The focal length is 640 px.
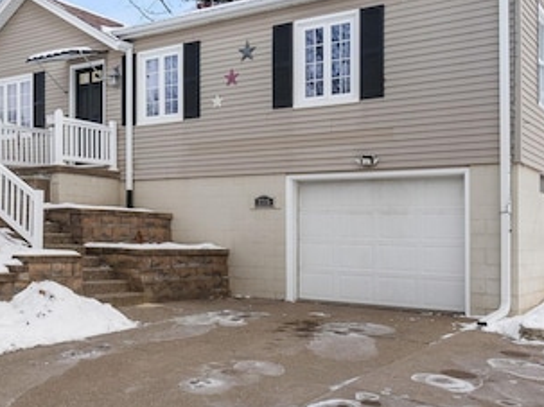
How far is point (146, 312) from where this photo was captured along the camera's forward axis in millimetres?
8051

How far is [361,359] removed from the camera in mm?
6039

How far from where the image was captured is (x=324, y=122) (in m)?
9.97

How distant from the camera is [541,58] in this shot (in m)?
10.2

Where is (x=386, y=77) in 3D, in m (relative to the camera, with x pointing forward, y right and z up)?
(9.50, 1.59, 1.80)

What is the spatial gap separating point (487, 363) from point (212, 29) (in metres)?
7.04

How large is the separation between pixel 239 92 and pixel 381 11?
250 centimetres

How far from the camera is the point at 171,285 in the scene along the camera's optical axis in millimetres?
9355

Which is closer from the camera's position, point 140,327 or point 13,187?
point 140,327

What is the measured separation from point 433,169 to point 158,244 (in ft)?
13.8

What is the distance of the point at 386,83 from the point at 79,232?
4.95 meters

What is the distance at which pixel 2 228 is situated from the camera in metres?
8.41

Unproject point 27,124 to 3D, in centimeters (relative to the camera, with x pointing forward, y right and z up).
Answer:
(1243, -499, 163)

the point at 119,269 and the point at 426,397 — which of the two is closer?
the point at 426,397

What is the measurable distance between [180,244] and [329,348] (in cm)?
465

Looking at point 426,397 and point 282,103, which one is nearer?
point 426,397

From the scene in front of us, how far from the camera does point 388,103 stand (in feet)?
31.1

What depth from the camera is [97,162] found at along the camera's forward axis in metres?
11.3

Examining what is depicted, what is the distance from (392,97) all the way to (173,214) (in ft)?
13.6

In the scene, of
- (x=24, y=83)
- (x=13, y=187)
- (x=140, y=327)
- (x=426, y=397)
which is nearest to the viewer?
(x=426, y=397)

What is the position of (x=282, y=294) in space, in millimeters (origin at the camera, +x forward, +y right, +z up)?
(10211, 134, -1439)

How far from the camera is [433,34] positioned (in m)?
9.25

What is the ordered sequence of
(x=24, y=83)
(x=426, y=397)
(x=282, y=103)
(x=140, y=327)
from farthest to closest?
(x=24, y=83) → (x=282, y=103) → (x=140, y=327) → (x=426, y=397)
